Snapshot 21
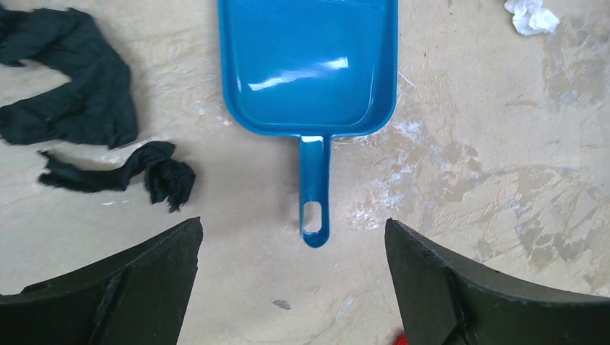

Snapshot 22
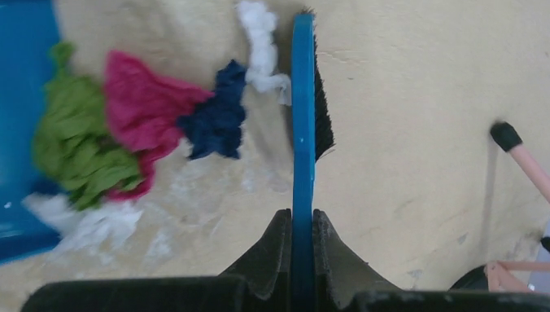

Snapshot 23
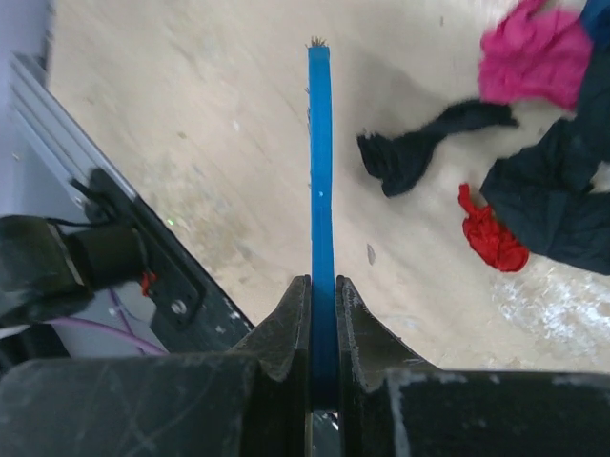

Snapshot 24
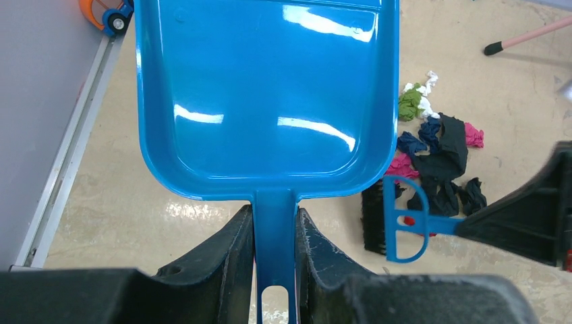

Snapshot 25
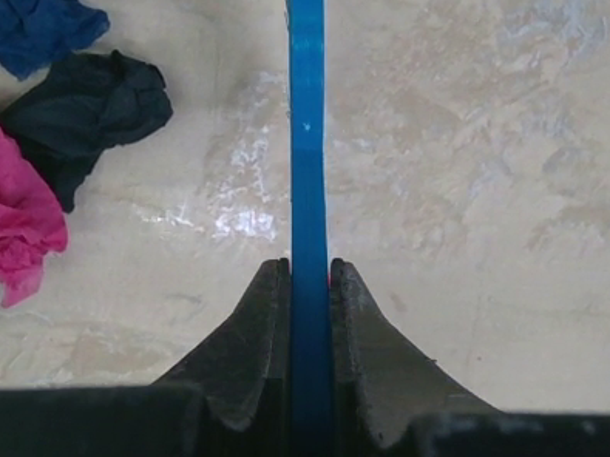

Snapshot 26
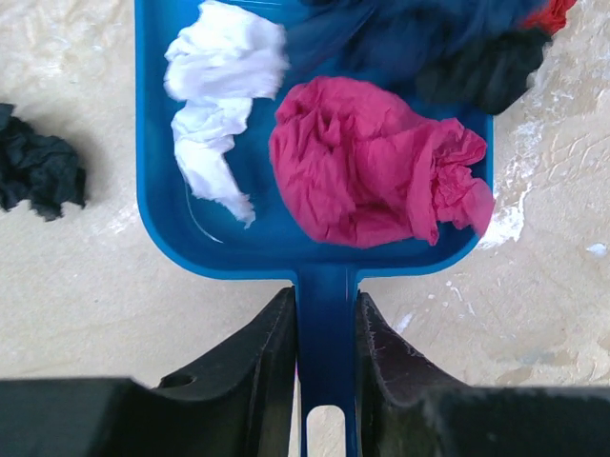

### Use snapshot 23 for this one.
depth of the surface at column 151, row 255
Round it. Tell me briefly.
I'd estimate 0.43 m.

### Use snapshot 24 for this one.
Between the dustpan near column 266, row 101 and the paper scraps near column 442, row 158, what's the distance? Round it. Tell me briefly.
It's about 0.39 m.

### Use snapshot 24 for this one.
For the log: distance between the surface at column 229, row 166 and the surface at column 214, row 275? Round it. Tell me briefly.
roughly 0.08 m

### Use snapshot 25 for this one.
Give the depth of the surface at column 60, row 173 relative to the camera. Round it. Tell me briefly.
The camera is 0.24 m from the surface at column 60, row 173.

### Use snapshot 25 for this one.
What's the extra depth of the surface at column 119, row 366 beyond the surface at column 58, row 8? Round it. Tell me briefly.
It's 0.08 m deeper.

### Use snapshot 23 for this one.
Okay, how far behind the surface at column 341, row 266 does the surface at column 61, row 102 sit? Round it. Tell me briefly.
Approximately 0.20 m.

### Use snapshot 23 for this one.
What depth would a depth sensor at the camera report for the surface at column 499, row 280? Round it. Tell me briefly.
About 0.23 m.

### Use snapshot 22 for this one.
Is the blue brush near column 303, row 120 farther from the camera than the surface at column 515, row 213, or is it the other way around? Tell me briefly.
It would be the surface at column 515, row 213.

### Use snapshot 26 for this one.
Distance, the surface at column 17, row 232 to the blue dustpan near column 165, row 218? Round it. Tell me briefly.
0.09 m or so.

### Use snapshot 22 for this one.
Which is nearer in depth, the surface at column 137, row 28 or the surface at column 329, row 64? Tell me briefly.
The surface at column 137, row 28 is in front.

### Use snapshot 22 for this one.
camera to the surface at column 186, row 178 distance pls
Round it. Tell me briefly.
Depth: 0.22 m.

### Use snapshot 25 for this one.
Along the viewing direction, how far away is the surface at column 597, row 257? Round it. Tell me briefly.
I'd say 0.39 m.

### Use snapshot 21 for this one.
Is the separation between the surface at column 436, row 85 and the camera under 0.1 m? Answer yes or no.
no

